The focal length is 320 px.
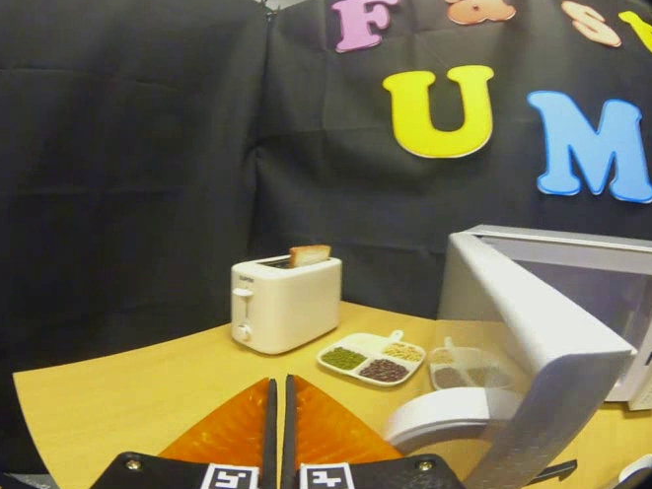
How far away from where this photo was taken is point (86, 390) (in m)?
0.303

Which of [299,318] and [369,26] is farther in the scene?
[369,26]

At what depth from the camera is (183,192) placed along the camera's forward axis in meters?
0.830

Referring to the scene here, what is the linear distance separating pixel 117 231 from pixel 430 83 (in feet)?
3.114

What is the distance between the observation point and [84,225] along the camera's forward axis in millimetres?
625

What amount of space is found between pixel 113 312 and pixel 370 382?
26.44 inches

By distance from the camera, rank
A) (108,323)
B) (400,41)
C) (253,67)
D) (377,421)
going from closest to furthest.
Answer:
(377,421), (108,323), (400,41), (253,67)

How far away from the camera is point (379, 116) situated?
83.7 cm

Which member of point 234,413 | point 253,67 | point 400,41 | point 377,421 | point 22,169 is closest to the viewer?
point 234,413

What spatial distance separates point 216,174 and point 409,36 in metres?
0.784

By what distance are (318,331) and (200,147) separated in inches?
26.74

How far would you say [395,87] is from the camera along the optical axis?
811 millimetres

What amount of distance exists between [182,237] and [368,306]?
559 mm

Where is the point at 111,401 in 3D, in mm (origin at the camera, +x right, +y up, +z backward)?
(-269, -234, -300)

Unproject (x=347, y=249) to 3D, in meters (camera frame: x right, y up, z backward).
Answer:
(0.061, -0.017, -0.894)

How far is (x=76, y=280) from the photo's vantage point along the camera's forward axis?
2.014 feet

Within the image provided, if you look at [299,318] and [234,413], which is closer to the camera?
[234,413]

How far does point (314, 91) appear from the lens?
3.043 feet

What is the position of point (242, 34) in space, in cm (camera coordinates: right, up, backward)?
(-27.8, 90.0, -92.2)

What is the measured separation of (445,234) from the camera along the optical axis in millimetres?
764

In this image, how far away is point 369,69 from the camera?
2.776 ft

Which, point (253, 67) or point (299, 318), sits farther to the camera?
point (253, 67)
